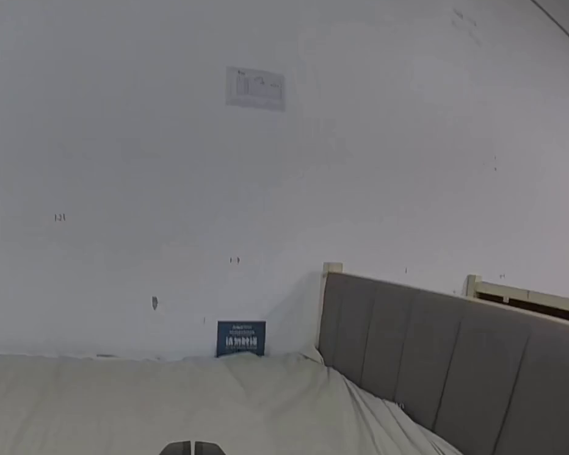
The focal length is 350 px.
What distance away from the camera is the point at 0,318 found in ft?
2.918

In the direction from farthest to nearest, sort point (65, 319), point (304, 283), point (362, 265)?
point (362, 265) → point (304, 283) → point (65, 319)

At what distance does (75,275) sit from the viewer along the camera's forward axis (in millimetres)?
1004

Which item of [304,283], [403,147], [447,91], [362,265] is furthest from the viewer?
[447,91]

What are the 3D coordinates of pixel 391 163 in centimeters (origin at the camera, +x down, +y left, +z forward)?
(-27.8, -45.9, 145.2)

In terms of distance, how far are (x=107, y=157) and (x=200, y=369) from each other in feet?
2.531

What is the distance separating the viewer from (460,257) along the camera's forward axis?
61.96 inches

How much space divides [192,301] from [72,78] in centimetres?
93.0

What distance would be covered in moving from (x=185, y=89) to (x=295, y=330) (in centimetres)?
97.2

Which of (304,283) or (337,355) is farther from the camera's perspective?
(304,283)

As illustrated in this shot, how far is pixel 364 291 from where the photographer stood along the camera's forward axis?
95.8cm

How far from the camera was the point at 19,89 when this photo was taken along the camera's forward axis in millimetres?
958

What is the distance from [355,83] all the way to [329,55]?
0.510ft

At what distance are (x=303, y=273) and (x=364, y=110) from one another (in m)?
0.728

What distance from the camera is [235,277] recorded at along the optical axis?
1.198 metres

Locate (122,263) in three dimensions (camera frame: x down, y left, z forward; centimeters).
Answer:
(11.1, 53.7, 106.4)

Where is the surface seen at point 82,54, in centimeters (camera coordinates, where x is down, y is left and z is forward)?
(-68.0, 68.5, 104.4)

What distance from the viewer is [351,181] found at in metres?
1.378

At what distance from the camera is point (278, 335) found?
4.072 ft

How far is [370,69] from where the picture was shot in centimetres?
145.0

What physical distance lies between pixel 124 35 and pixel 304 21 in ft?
2.390

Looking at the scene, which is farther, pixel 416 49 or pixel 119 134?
pixel 416 49

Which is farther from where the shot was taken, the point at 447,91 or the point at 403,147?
the point at 447,91
